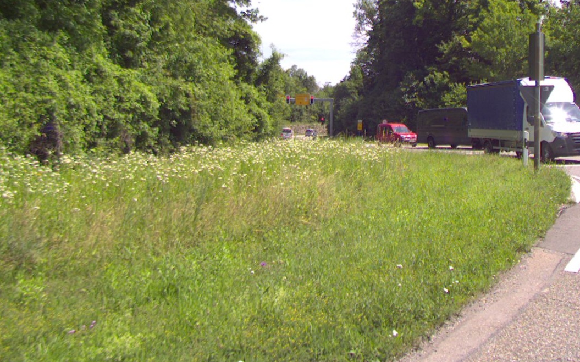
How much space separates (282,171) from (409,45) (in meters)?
62.6

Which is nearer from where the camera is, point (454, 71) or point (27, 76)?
point (27, 76)

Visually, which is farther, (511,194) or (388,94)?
(388,94)

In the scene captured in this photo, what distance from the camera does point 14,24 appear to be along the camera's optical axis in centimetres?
1166

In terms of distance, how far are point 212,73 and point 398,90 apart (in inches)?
1966

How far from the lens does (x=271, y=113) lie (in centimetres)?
3002

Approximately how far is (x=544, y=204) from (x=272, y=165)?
4.68m

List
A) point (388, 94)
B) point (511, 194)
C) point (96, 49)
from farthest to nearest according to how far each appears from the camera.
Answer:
point (388, 94), point (96, 49), point (511, 194)

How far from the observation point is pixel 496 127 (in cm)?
2270

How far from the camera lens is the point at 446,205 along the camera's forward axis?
891 cm

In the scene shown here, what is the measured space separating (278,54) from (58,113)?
20423 mm

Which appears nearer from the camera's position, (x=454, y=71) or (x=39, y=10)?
(x=39, y=10)

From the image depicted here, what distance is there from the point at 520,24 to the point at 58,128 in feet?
149

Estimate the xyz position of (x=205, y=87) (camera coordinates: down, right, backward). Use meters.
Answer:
(-3.01, -2.77, -18.09)

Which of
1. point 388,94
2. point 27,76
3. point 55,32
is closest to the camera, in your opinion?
point 27,76

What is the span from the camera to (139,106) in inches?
559

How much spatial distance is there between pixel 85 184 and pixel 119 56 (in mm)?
9105

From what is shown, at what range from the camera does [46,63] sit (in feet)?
37.5

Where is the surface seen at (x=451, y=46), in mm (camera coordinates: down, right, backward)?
(-14698, 18550, -60366)

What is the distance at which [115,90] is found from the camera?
527 inches

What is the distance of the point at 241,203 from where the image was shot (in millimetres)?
8575

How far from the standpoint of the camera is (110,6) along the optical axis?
54.1 feet

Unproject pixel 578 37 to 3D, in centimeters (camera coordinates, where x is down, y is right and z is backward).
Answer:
(-1263, 2663, -4775)
